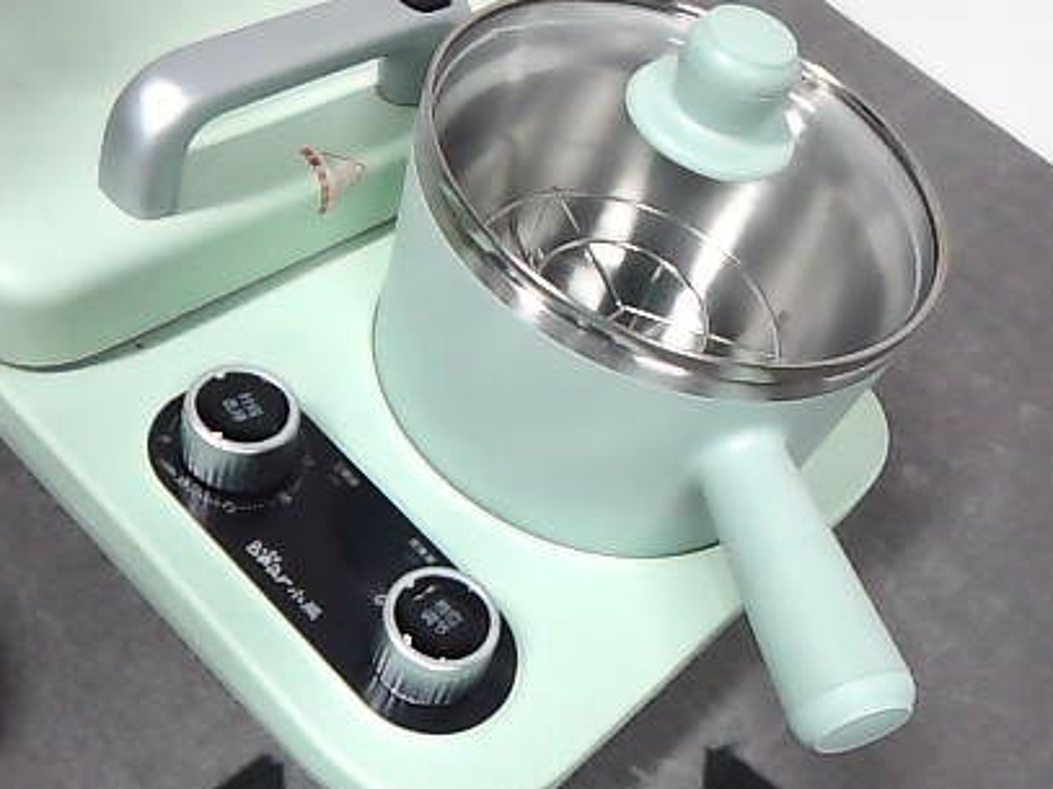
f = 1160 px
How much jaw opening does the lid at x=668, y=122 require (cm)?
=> about 9.6 centimeters
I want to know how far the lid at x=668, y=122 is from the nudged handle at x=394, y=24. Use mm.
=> about 111 millimeters
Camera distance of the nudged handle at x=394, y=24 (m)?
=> about 0.370 meters
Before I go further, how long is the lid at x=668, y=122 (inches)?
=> about 6.1 inches
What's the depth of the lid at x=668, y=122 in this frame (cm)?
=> about 30.9 centimeters
